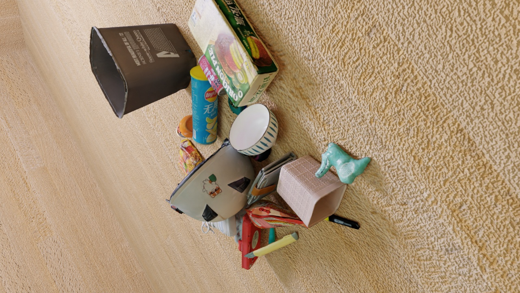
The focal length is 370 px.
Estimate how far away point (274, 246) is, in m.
0.962
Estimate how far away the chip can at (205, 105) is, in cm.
98.7
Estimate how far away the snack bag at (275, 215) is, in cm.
84.8
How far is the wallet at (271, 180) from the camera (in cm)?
83.8
